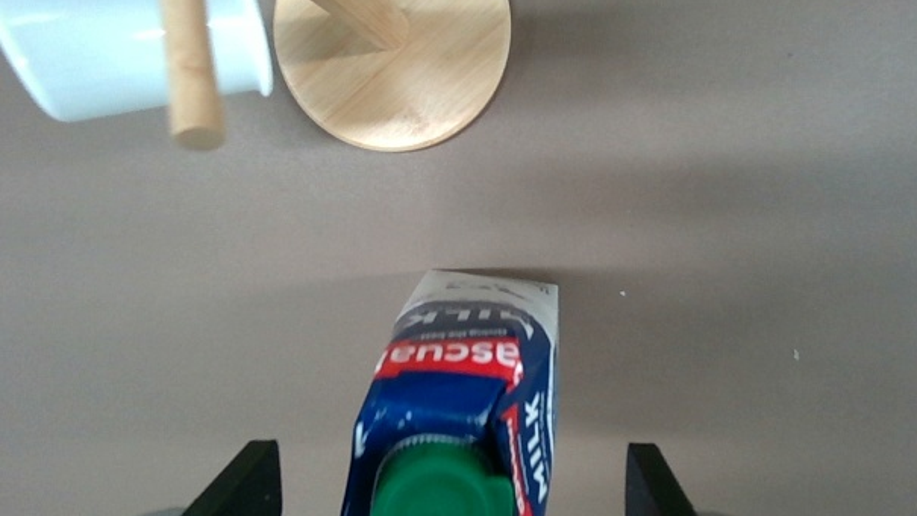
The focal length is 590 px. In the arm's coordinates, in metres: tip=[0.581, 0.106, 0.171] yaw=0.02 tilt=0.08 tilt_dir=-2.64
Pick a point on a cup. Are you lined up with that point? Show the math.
Cup: pixel (82, 35)
Going straight down, the gripper lands at: (452, 477)
Error right in the image ≈ -0.099 m
Error up in the image ≈ 0.124 m
Image right, in the arm's axes = (cos(yaw), sin(yaw)) = (cos(0.02), sin(0.02)) = (1.000, 0.020)
Image up, in the arm's axes = (-sin(yaw), cos(yaw)) = (-0.020, 1.000)
Move = error right × image right + error up × image up = -0.099 × (1.000, 0.020) + 0.124 × (-0.020, 1.000) = (-0.101, 0.122) m
Goal = tip + move = (0.581, 0.106) + (-0.101, 0.122) = (0.480, 0.228) m
Distance to move = √((-0.101)² + 0.122²) = 0.158 m
Lined up (within 0.02 m)? 0.158 ≥ 0.02, so no
